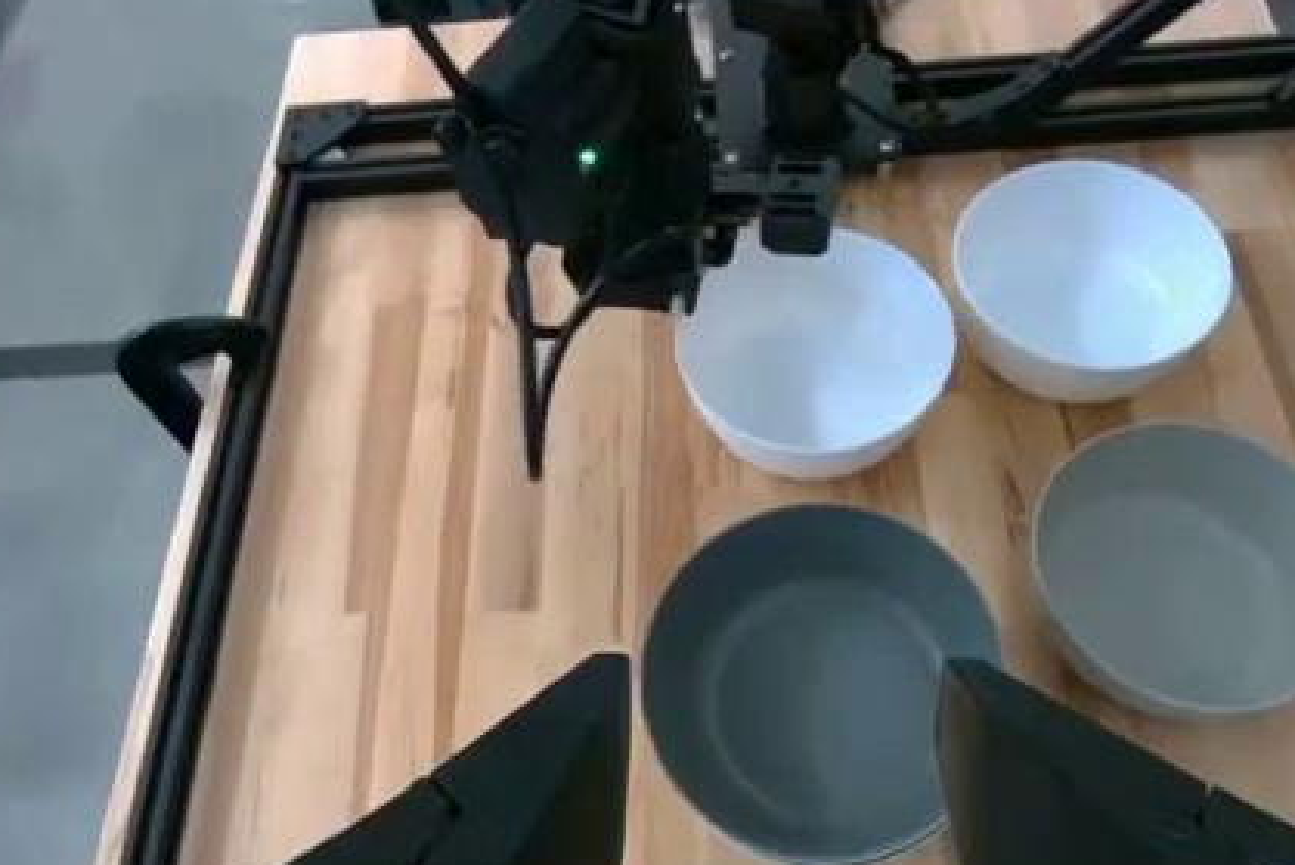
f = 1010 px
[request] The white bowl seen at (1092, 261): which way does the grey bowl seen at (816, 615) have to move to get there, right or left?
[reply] right
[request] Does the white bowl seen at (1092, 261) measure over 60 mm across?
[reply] yep
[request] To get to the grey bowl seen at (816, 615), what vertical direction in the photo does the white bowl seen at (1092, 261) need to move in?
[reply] down
